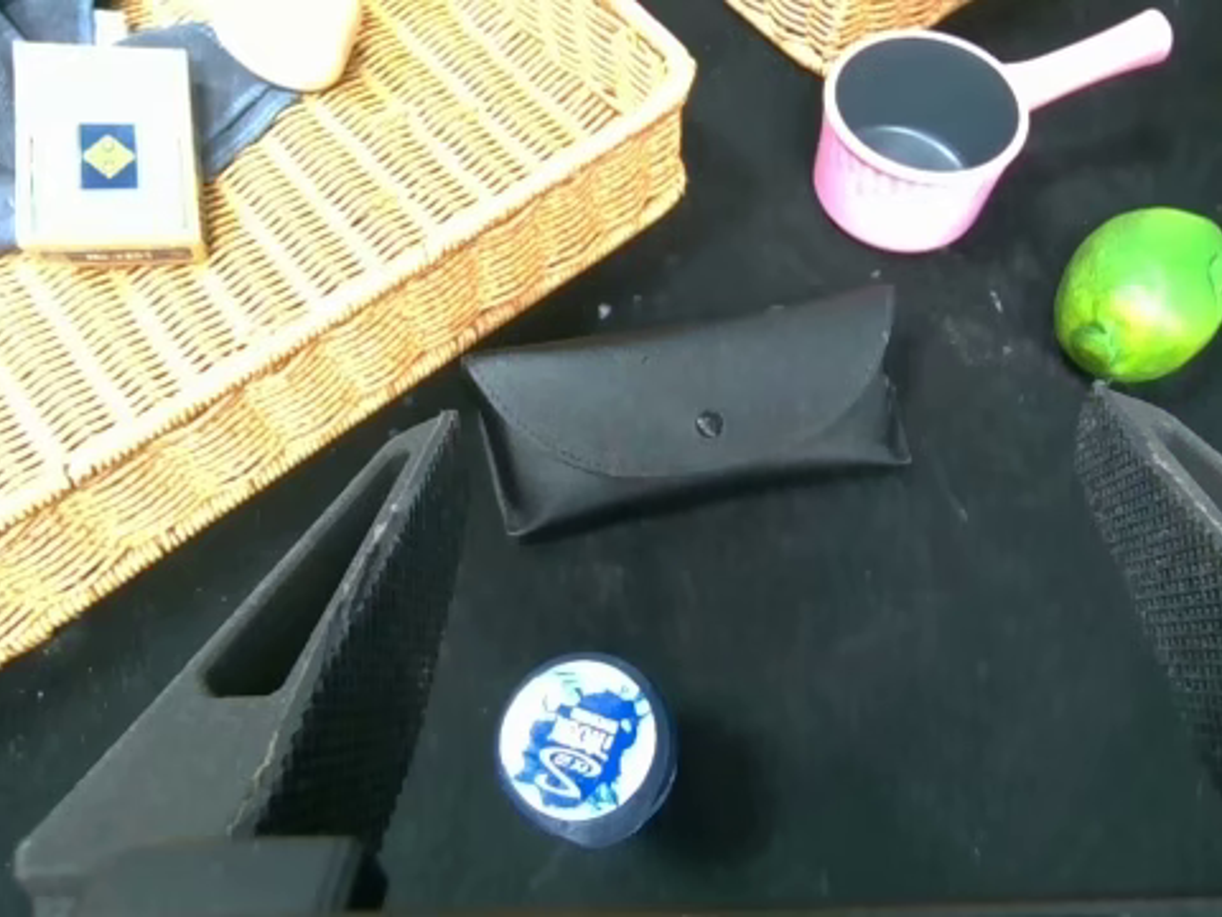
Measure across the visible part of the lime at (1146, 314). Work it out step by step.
Real size ≈ 6.8 cm
Endpoints: (1146, 210), (1146, 380)
Size in pixels = 380 − 210 = 170 px
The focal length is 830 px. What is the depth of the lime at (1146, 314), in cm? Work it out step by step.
Distance = focal length × real size / size in pixels = 830 × 6.8 / 170 = 33.2 cm
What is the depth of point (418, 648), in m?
0.099
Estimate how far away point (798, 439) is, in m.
0.316
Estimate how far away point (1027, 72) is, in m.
0.361
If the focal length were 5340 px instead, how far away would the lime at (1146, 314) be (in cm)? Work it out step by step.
Distance = focal length × real size / size in pixels = 5340 × 6.8 / 170 = 213.6 cm
